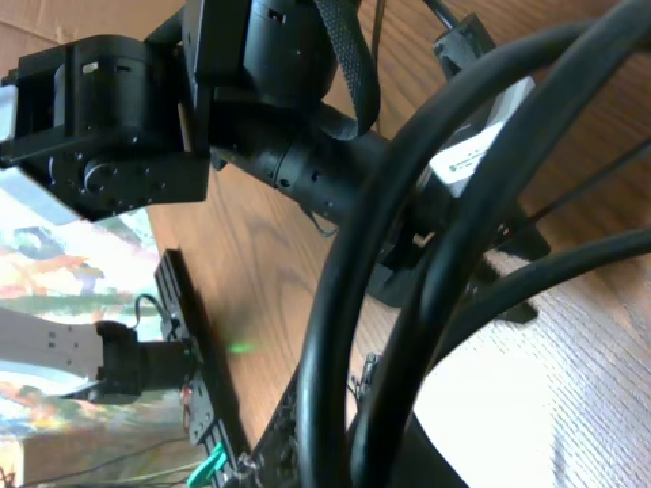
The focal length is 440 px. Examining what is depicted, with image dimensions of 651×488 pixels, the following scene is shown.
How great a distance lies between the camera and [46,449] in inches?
54.47

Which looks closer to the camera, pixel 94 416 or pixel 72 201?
pixel 72 201

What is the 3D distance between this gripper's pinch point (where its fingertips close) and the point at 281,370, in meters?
0.400

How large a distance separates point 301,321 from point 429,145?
40.4 cm

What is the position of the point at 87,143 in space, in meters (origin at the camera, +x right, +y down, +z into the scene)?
(-0.099, -0.042, 0.184)

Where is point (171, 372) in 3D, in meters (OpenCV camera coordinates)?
(-0.191, 0.160, 0.553)

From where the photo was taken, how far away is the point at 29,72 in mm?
204

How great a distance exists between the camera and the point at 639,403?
0.235 meters

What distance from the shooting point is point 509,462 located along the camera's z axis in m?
0.284

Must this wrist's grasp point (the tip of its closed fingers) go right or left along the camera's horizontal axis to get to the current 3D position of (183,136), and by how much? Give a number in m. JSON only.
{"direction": "left", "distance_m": 0.068}

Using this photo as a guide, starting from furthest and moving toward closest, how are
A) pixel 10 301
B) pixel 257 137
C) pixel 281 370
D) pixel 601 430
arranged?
pixel 10 301
pixel 281 370
pixel 601 430
pixel 257 137

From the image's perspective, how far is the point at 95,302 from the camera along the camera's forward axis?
120.7 cm

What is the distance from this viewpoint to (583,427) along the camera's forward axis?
10.00 inches

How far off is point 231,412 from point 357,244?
0.521 m

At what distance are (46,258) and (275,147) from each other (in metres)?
1.054

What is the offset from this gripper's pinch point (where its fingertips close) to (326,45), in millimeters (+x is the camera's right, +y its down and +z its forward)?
(-2, -118, 90)

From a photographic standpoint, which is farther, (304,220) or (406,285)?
(304,220)

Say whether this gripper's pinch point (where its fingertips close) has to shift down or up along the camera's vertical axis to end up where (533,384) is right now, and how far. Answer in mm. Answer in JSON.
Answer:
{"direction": "down", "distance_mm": 56}

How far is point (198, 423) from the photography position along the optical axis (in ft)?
1.780

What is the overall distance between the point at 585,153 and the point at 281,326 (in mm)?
336

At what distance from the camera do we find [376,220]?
0.068m

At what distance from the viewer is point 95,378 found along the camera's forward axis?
1.553 feet

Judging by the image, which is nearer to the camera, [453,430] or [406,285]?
[406,285]

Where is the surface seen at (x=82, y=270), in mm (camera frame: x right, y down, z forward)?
(-614, 67, 1122)

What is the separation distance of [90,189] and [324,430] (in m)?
0.180

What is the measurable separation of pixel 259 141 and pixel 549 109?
17.4 centimetres

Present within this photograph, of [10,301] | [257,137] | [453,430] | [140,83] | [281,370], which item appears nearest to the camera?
[140,83]
